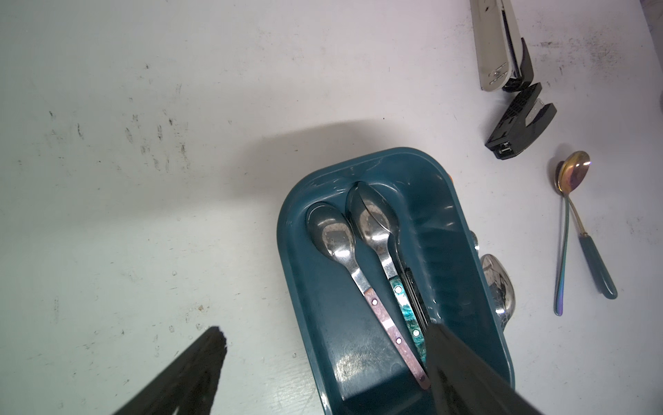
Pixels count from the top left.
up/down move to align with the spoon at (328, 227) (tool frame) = 35 mm down
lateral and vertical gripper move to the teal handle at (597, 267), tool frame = 376 mm to the right, 130 mm down
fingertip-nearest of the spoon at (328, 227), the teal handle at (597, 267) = the spoon
